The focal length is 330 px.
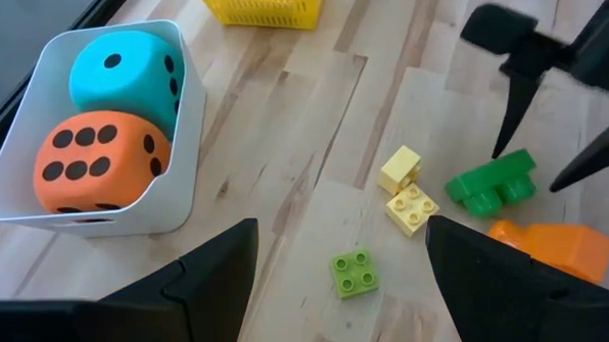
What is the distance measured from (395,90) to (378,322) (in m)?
0.227

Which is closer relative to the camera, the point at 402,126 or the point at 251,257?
the point at 251,257

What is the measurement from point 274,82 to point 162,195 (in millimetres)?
179

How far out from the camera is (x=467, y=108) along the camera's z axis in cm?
32.7

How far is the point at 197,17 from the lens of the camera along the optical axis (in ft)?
1.437

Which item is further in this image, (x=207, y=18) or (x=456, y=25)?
(x=207, y=18)

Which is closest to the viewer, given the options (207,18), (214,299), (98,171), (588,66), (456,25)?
(214,299)

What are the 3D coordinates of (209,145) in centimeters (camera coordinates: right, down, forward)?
(-9.9, -2.7, 35.0)

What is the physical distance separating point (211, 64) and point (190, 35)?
0.063 m

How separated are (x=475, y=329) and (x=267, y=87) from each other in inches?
13.11

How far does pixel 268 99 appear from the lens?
0.365 m

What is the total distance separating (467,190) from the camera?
27.0 centimetres

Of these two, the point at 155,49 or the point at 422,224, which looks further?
the point at 155,49

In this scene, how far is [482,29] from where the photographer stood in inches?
8.84

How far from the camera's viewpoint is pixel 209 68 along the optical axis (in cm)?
39.6

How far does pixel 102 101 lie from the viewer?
0.946 feet

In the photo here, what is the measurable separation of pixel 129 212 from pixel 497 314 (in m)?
0.248

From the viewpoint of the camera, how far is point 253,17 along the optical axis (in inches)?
15.66

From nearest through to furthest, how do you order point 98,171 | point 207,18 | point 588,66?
point 588,66 → point 98,171 → point 207,18

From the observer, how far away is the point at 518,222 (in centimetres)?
27.4

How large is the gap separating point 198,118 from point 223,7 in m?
0.144

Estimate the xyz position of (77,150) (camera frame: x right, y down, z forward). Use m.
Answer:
(-0.179, -0.016, 0.262)

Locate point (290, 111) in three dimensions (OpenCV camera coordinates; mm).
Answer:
(-14, -63, 354)
